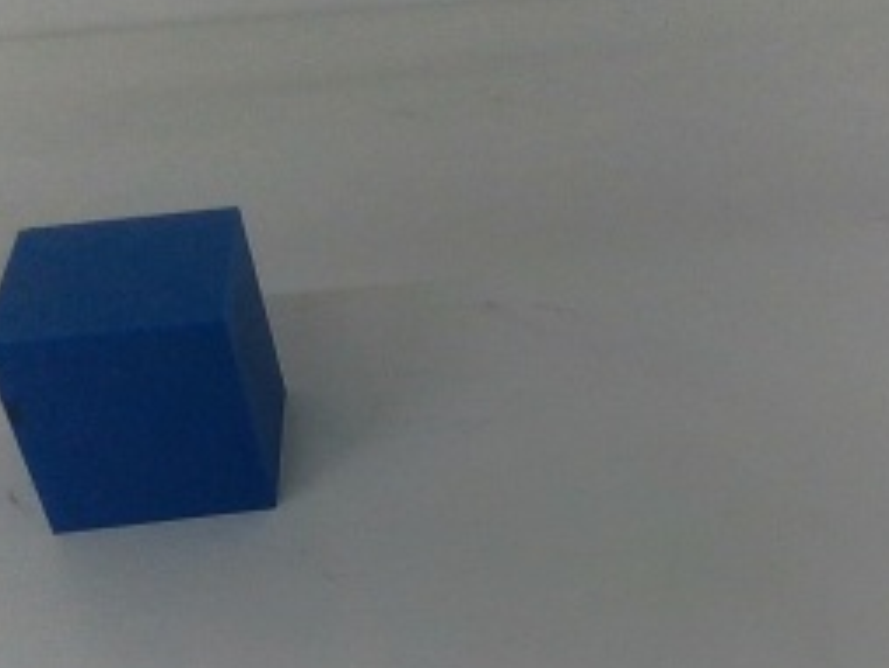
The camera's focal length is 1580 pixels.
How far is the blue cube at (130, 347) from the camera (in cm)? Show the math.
Real size ~ 6.9 cm
Edges: (116, 222), (150, 517)
Size in pixels = sqrt((150 - 116)**2 + (517 - 222)**2) = 297 px
Distance from the camera = focal length * real size / size in pixels = 1580 * 6.9 / 297 = 36.7 cm
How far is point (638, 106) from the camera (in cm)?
52.3
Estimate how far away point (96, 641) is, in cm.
34.0
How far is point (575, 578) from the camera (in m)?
0.346
